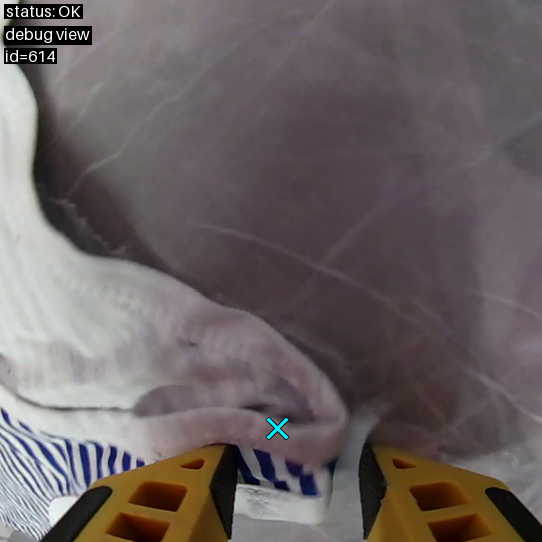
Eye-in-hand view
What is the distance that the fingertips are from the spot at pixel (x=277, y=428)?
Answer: 1.4 centimetres.
